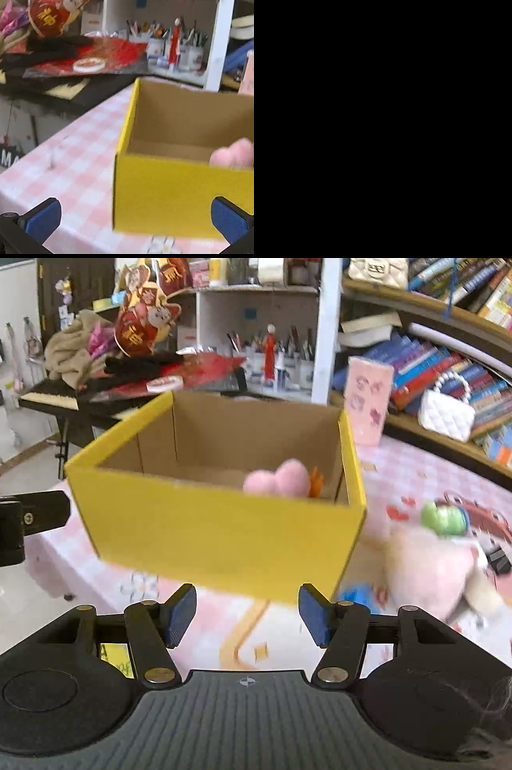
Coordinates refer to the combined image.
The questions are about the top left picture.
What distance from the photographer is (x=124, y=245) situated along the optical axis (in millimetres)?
266

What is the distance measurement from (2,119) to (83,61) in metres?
0.895

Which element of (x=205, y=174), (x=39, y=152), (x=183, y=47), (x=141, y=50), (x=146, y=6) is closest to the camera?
(x=205, y=174)

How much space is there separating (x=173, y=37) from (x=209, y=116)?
36.6cm

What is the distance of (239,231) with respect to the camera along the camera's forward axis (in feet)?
0.323

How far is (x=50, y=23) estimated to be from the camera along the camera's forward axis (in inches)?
31.90

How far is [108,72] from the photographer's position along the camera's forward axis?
64.6 cm

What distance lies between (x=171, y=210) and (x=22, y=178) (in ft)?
0.741

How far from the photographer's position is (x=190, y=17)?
90.1 cm

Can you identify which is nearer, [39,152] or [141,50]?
[39,152]

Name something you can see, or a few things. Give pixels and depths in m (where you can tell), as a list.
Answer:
- pink fluffy toy [233, 152]: 0.359 m
- pink checked tablecloth [74, 162]: 0.392 m
- yellow box [209, 196]

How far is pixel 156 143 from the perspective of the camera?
0.454 meters

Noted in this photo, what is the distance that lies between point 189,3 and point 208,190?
875 mm

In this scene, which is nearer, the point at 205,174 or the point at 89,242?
the point at 205,174

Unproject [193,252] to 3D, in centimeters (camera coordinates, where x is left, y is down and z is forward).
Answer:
(-7.6, 14.5, 25.9)

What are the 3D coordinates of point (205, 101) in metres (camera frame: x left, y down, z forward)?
(-0.132, -0.045, 0.411)

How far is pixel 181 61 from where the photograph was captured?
865 mm

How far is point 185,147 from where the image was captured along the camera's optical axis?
1.480ft
